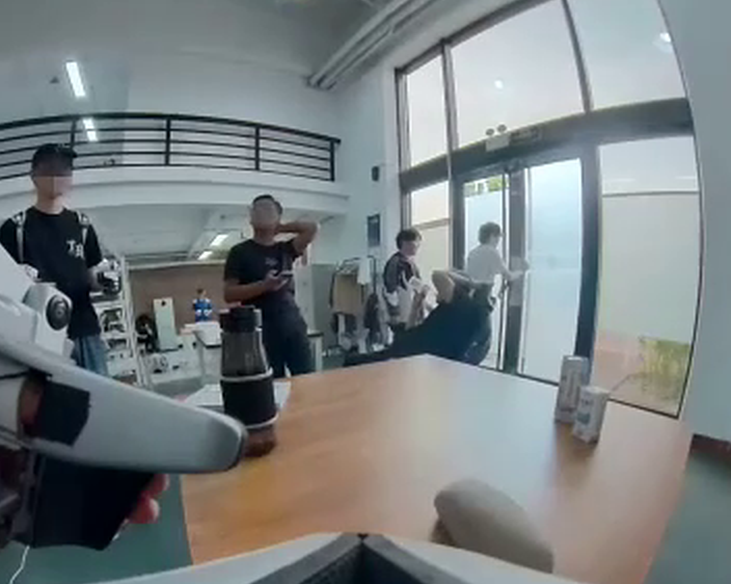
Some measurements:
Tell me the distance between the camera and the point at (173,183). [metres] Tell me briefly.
3.69 meters.
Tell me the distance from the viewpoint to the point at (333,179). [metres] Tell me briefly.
5.19 meters or so.
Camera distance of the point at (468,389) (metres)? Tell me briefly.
Around 0.82 meters.
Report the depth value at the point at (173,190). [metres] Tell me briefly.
Depth: 3.69 meters.
